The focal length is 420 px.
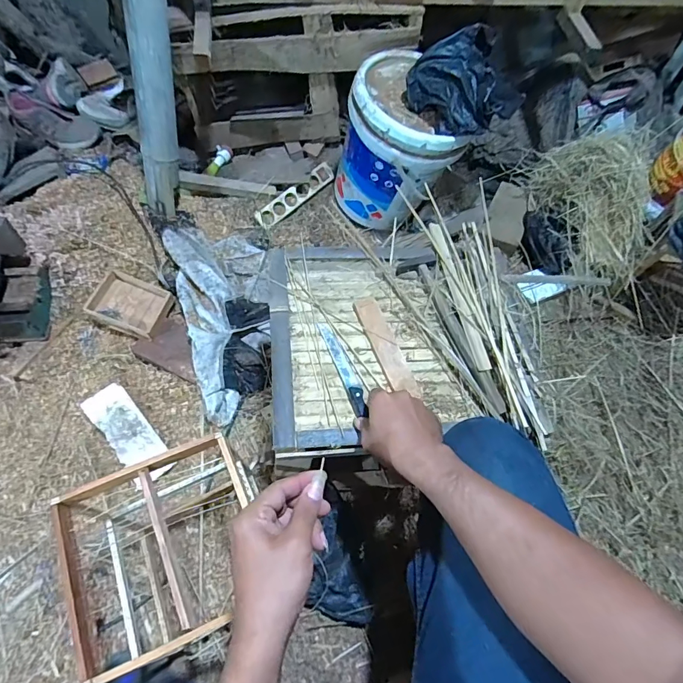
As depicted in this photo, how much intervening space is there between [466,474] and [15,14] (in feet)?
5.997

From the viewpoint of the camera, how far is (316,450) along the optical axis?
0.563 m

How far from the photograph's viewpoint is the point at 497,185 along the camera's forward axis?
4.356 feet

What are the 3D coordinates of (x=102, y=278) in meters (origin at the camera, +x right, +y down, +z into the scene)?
(-0.570, -0.150, 1.003)

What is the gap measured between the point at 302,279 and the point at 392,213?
1.877 feet

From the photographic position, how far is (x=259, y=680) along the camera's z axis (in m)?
0.303

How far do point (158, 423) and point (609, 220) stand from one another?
3.973 feet

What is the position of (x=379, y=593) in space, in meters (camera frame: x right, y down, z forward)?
(0.074, 0.489, 0.819)

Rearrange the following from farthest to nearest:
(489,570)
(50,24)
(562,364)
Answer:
(50,24)
(562,364)
(489,570)

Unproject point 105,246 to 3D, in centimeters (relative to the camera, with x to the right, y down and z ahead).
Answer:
(-56.5, -22.7, 100.8)

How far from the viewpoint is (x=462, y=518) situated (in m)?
0.394

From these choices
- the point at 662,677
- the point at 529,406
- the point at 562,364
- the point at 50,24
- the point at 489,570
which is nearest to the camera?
the point at 662,677

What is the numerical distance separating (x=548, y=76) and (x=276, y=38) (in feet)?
2.880

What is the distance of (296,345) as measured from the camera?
0.622 meters

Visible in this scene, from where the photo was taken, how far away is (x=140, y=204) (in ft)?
3.632

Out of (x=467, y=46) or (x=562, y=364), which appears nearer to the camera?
(x=467, y=46)

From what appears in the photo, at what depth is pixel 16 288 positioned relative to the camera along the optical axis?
36.00 inches

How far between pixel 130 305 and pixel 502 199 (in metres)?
1.065

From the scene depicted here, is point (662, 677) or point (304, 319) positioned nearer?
point (662, 677)

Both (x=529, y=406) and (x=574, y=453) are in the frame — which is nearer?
(x=529, y=406)

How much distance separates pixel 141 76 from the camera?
2.865ft

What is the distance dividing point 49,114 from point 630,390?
1761 millimetres

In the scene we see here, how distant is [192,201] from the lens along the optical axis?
1.210 meters
